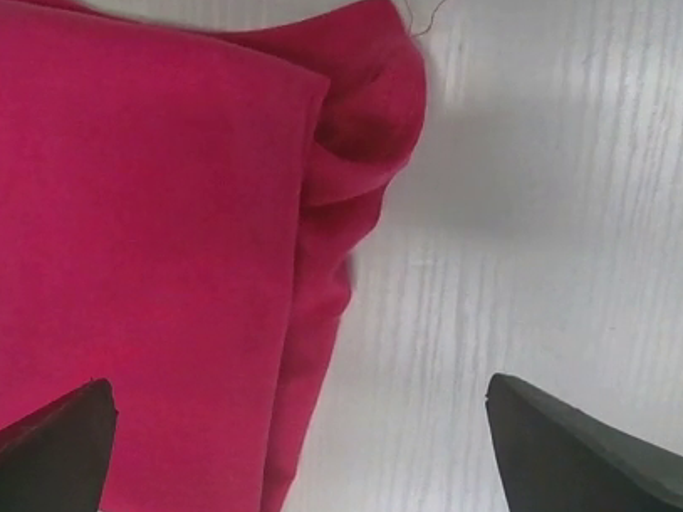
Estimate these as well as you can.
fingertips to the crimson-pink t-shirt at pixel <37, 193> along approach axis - 91 mm
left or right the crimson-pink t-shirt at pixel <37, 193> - Left
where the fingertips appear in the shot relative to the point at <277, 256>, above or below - Below
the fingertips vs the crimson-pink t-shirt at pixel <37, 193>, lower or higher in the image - Lower
